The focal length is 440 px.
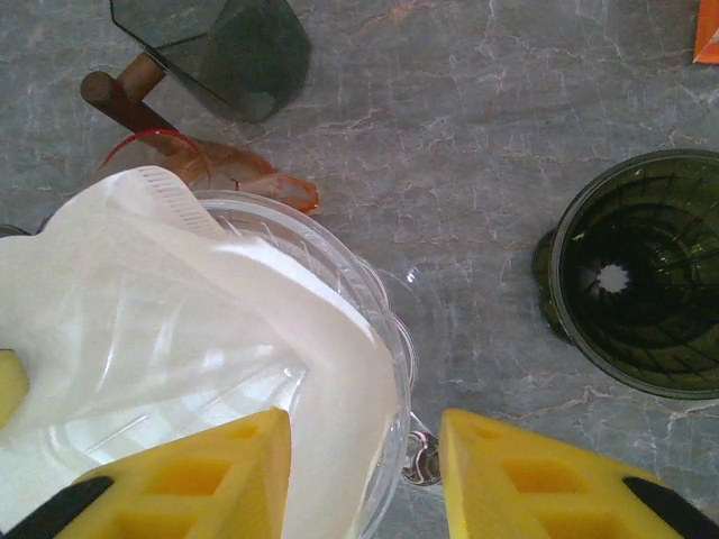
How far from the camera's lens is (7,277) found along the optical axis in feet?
0.368

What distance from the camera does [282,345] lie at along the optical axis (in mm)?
134

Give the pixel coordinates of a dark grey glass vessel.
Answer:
(226, 45)

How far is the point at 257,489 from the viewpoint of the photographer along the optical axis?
0.068m

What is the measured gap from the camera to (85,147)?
34.7 centimetres

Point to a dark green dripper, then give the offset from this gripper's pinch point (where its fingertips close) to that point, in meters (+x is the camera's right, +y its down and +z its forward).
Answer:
[640,275], offset (0.163, -0.029, 0.163)

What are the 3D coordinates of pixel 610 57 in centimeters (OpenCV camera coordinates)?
(15.4, -13.0, 27.2)

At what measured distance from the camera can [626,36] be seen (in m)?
0.271

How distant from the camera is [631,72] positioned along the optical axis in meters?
0.269

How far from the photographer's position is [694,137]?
0.260m

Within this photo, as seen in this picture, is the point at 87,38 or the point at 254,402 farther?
the point at 87,38

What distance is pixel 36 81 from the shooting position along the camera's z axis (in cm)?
36.1

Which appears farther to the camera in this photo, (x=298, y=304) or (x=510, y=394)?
(x=510, y=394)

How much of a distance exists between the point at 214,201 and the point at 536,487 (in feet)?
0.307

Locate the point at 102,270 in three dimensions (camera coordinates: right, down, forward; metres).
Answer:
(-0.069, 0.001, 0.115)

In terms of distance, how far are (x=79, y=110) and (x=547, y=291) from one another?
379 mm

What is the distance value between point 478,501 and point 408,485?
239 millimetres

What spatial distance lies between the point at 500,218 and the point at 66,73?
36.1 centimetres

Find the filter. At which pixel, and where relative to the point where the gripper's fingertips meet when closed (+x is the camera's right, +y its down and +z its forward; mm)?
[169,314], offset (-57, -21, 34)

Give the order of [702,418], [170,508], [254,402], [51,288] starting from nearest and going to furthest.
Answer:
[170,508] → [51,288] → [254,402] → [702,418]
